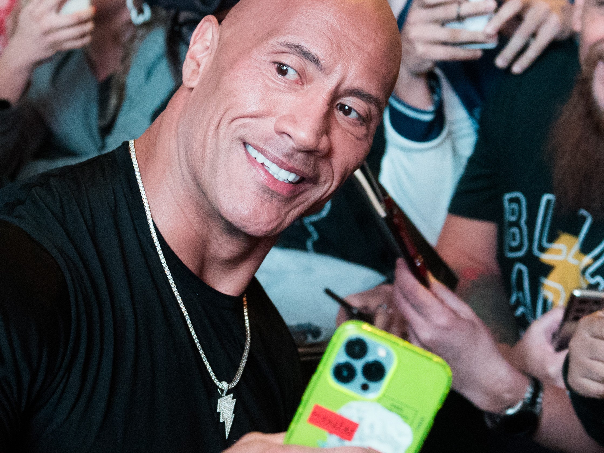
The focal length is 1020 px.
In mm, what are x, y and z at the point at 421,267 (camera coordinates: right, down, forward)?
(247, 84, 2113)

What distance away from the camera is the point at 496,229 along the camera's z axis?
2763 millimetres

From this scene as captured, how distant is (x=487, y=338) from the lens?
6.94 feet

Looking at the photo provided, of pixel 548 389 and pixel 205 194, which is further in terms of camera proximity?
pixel 548 389

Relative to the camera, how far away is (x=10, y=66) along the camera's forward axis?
2.96 meters

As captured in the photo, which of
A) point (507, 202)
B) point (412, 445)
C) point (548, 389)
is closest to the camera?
point (412, 445)

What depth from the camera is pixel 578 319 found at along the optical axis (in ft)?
6.99

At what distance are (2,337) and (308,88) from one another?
0.52 metres

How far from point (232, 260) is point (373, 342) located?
1.42 feet

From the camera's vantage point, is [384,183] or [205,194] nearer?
[205,194]

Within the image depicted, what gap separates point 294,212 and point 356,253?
1.09m

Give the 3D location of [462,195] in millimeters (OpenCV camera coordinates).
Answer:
(438, -84, 2776)

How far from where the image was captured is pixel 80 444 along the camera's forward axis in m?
1.25

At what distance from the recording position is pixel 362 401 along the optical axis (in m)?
1.06

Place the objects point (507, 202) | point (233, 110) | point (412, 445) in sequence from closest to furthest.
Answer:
point (412, 445), point (233, 110), point (507, 202)

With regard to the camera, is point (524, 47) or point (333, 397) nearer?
point (333, 397)

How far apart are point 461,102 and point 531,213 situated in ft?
1.78

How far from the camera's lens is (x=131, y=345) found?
4.32 feet

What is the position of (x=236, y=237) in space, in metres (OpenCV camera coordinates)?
(-0.09, 0.01, 1.44)

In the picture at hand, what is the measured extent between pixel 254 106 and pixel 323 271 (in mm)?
1054

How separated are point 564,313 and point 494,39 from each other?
2.76ft

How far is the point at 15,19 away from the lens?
10.6ft

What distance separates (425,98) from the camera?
2.79 m
